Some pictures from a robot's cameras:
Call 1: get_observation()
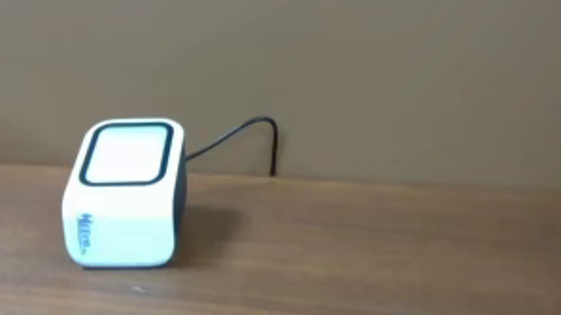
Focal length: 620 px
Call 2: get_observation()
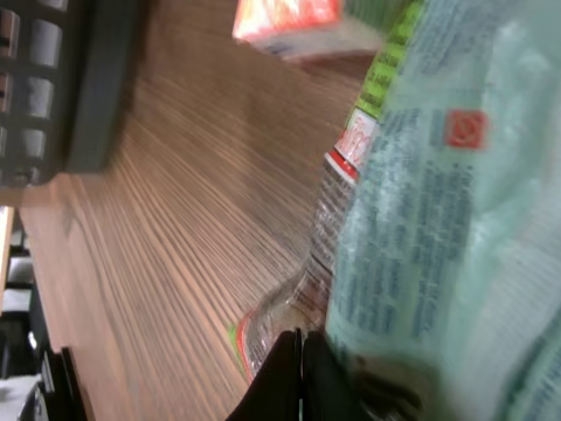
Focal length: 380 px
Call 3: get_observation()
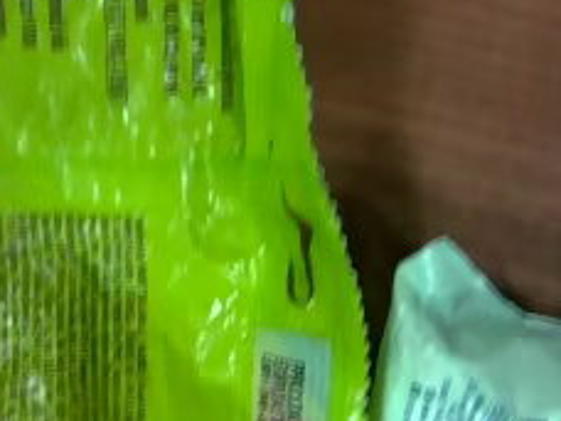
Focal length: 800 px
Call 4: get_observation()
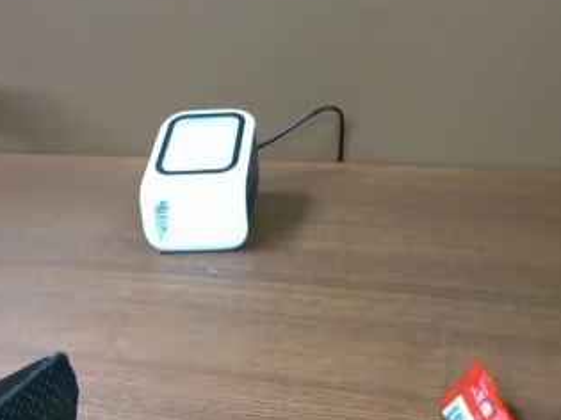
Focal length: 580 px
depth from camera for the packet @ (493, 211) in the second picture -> 67mm
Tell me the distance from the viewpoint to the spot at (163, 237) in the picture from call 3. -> 144mm
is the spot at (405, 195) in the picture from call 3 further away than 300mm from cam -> no
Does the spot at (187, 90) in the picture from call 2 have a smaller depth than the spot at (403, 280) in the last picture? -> yes
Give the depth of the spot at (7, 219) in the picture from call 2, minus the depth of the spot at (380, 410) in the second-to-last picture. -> 1628mm
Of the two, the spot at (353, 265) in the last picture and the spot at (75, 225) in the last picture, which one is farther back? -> the spot at (75, 225) in the last picture
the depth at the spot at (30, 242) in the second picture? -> 585mm
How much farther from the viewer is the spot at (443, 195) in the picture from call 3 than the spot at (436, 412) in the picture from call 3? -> 26mm
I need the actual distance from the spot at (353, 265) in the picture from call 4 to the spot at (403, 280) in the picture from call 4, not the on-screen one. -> 44mm
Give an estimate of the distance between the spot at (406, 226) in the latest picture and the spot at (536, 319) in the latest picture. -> 153mm
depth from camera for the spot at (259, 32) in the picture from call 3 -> 132mm
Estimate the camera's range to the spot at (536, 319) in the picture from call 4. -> 380mm
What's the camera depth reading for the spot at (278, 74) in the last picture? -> 620mm
